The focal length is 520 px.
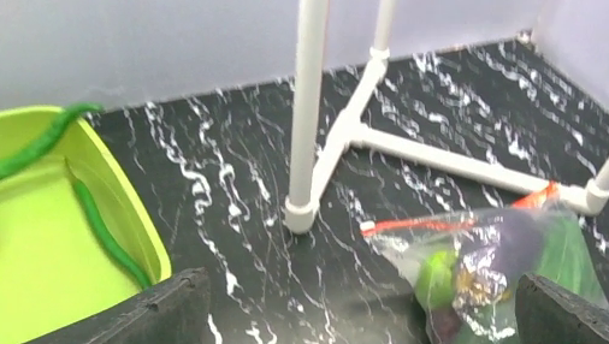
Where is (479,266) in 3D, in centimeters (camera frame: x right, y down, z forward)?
(16.5, 8.8, 46.9)

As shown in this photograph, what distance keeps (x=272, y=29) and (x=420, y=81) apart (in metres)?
0.267

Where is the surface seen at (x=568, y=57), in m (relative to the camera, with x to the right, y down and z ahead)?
(0.527, -0.231, 1.002)

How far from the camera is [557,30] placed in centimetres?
101.5

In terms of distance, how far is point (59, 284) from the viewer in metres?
0.577

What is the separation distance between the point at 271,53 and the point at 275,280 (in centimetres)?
41.0

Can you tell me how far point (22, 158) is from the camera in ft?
2.133

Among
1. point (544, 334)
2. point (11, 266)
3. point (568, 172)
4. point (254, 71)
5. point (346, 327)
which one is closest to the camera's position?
point (544, 334)

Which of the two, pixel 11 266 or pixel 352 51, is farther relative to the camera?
pixel 352 51

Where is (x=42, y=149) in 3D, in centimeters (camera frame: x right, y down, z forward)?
(-30.4, -2.4, 65.5)

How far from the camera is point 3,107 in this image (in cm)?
74.9

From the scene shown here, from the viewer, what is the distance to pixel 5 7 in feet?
2.224

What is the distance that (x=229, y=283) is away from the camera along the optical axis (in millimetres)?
589

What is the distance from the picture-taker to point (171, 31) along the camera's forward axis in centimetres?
77.4

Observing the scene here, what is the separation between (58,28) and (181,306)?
2.221ft

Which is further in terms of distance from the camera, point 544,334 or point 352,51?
point 352,51

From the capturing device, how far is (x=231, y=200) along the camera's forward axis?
0.684 meters

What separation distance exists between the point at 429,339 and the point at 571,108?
55.7cm

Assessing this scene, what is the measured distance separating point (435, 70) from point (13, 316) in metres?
0.735

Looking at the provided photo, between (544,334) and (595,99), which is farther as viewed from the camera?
(595,99)

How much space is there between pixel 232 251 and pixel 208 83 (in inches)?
12.96

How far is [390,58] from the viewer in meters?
0.956

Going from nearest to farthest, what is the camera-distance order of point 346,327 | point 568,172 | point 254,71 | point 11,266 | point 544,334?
1. point 544,334
2. point 346,327
3. point 11,266
4. point 568,172
5. point 254,71
